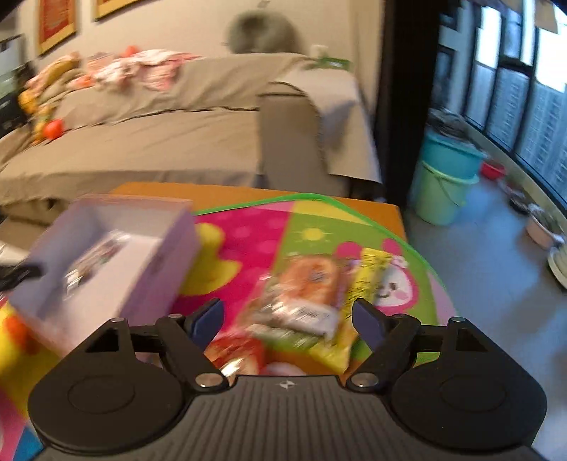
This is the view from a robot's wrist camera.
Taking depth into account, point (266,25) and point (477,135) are 269.5cm apart.
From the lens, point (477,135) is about 233.0cm away.
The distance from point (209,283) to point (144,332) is 20.5cm.
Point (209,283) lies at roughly 28.1cm from the camera.
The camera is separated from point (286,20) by 99.3cm.
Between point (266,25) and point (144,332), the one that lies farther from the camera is point (266,25).
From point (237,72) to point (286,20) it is 40.1cm.
